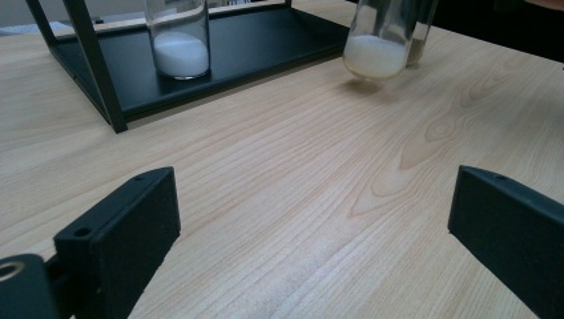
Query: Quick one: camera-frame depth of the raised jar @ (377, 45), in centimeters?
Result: 30
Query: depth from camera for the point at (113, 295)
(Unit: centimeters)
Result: 6
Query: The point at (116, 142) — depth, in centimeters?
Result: 24
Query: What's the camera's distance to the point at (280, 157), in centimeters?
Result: 24
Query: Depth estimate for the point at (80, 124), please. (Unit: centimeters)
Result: 26
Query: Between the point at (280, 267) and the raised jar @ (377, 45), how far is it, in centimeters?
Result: 24
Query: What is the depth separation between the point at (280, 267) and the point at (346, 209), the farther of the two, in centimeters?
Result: 4
